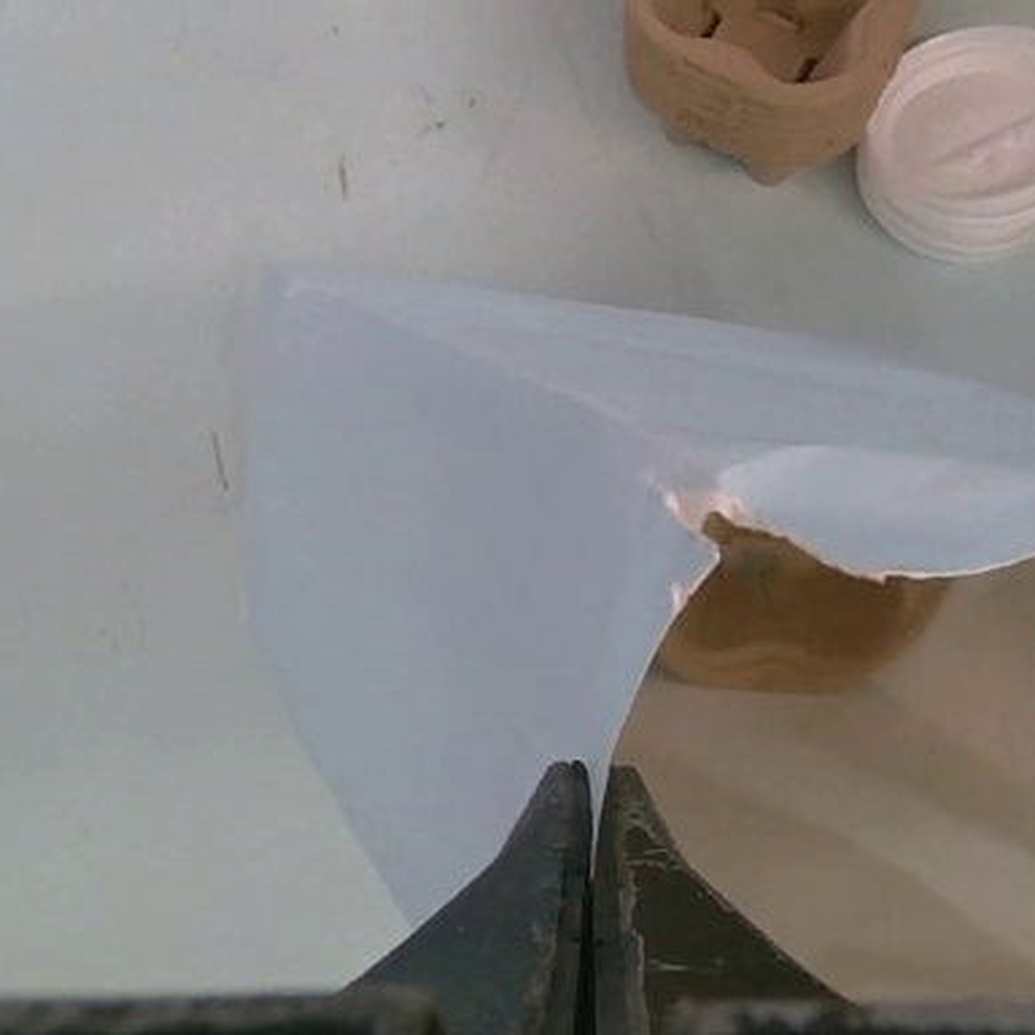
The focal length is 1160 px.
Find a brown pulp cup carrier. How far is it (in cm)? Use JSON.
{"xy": [756, 74], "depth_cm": 43.3}
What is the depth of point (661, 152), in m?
0.511
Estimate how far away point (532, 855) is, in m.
0.109
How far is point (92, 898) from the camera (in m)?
0.417
